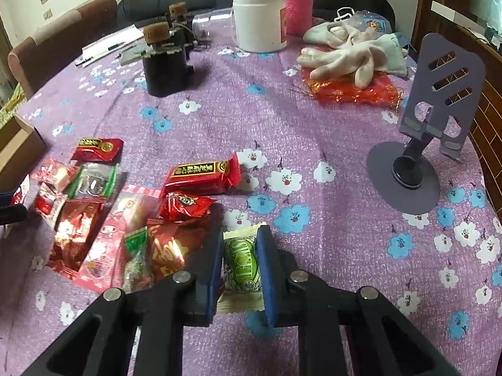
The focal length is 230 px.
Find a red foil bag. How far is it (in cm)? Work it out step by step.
Pixel: (209, 177)
Edges: (163, 186), (240, 171)
Size in pixels = √((240 - 163)² + (186 - 171)²) = 78 px
True size ≈ 6.0 cm
Depth = focal length · true size / size in pixels = 230 · 6.0 / 78 = 17.7 cm
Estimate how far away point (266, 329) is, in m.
0.11
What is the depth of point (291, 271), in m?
0.08
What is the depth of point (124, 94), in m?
0.29
